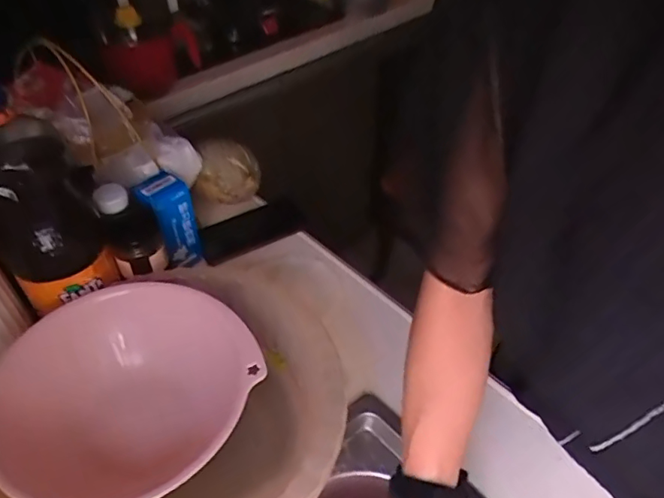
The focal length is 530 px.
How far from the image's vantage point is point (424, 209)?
190.9 centimetres

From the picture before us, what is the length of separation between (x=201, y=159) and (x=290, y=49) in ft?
1.870

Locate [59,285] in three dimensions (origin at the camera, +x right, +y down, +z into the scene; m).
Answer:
(-0.283, 0.037, 0.538)

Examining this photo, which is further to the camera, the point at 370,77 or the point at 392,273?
the point at 392,273

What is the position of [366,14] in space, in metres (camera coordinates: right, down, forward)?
(0.089, -0.603, 1.389)

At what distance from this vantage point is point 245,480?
1.666 ft

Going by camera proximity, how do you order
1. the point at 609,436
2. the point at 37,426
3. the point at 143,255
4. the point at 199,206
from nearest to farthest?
the point at 609,436 → the point at 37,426 → the point at 143,255 → the point at 199,206

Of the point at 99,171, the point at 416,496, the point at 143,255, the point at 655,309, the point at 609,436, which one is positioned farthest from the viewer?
the point at 99,171

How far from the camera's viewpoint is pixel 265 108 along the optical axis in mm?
1260

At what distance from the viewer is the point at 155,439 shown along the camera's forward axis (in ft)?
1.692

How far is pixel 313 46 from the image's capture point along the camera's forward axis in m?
1.296

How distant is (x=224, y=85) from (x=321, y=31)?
29.9cm

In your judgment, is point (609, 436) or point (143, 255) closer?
point (609, 436)

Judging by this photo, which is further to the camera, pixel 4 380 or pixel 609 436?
pixel 4 380

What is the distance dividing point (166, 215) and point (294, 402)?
28.9cm

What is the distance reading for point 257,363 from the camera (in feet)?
1.566

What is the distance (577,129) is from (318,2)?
124.8 centimetres

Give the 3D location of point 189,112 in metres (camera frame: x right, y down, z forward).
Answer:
(-0.306, -0.293, 1.134)

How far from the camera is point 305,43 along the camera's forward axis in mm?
1271

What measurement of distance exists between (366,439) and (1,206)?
428mm

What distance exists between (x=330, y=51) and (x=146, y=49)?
0.461m

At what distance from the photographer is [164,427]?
0.525 metres

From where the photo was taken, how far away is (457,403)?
401mm
